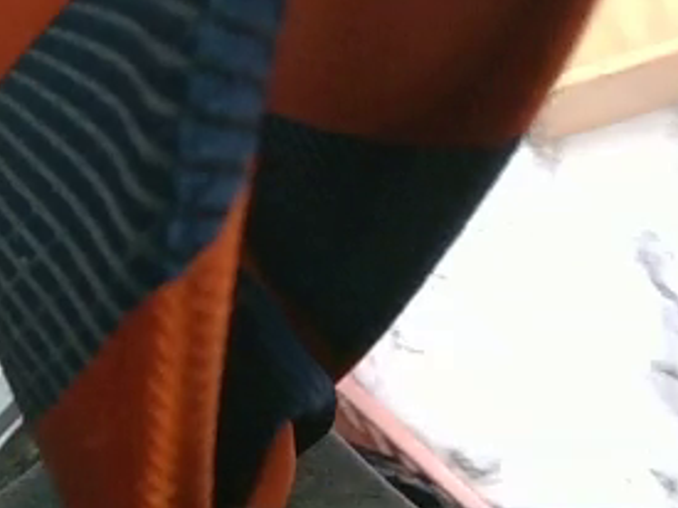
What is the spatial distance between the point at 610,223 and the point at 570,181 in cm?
2.4

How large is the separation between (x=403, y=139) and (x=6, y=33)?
2.31 inches

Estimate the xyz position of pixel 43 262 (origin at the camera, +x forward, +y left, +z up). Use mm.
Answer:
(69, 21, -1)

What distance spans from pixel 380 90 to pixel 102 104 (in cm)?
6.1

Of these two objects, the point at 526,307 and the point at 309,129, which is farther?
the point at 526,307

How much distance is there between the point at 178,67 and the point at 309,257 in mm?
72

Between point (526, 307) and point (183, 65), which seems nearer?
point (183, 65)

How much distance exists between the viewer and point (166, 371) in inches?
2.44

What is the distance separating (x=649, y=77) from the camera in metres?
0.378

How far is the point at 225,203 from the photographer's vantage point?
0.060 m

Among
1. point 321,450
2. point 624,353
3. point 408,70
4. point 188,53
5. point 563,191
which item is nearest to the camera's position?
point 188,53

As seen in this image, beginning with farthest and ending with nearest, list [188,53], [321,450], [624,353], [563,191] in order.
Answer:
[563,191] > [624,353] > [321,450] > [188,53]

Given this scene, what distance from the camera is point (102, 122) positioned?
6.3 centimetres

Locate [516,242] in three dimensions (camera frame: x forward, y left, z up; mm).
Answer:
(401, -72, 5)

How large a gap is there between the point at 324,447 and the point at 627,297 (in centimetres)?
31.4

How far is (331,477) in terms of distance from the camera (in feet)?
0.287

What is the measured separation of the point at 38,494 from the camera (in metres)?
0.081

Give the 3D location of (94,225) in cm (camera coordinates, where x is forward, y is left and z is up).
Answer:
(6.4, 1.6, 0.2)

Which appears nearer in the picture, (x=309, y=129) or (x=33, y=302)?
(x=33, y=302)

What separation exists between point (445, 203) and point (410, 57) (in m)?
0.019

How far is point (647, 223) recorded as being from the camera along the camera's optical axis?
395mm

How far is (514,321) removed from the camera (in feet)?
1.284

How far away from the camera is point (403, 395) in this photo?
0.389 m
